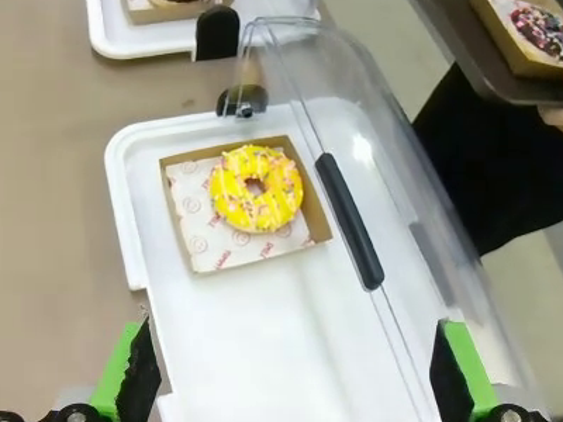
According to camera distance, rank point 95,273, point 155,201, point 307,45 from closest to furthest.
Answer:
point 307,45 → point 95,273 → point 155,201

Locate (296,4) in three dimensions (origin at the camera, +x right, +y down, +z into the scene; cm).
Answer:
(2.0, -28.2, 65.9)

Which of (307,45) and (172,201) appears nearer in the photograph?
(307,45)

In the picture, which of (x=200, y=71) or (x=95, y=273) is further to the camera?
(x=200, y=71)

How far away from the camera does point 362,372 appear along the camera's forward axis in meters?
0.462

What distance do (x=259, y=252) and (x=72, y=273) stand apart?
184 millimetres

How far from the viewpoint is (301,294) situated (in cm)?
48.9

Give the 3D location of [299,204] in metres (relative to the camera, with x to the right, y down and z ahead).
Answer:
(0.018, -0.006, 0.509)

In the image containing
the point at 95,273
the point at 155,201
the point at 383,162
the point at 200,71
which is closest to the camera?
the point at 95,273

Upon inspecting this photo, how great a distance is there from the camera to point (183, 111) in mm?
572

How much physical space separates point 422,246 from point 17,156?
1.477 feet

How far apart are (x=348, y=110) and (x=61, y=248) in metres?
0.357

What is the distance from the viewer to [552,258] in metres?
1.679

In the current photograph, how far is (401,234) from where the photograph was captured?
54.0 centimetres

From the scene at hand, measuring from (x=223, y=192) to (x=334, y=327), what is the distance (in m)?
0.169

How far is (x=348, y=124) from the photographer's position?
576 millimetres

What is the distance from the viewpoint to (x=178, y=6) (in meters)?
0.618

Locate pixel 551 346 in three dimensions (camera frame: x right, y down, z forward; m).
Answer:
(0.898, 0.461, 1.497)

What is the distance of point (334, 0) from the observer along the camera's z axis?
214.9 cm

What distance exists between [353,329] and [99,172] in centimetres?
30.8

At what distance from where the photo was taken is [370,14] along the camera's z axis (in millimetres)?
2148

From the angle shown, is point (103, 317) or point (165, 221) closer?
point (103, 317)

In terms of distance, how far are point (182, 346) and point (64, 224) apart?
0.566 feet
